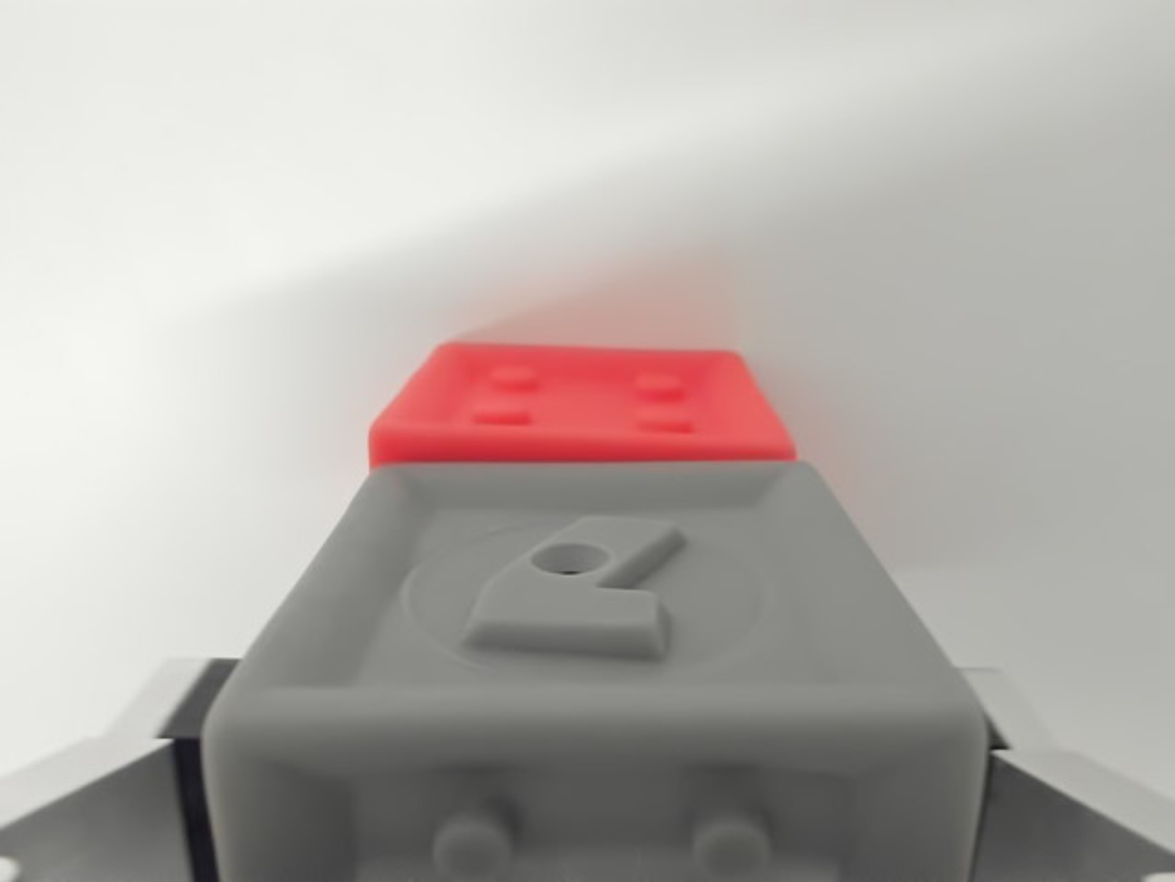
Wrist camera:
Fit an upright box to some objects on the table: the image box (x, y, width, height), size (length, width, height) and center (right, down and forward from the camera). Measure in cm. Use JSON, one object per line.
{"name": "red plastic block", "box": [369, 344, 426, 125], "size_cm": [5.1, 0.6, 5.1], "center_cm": [0.0, -0.8, 13.9]}

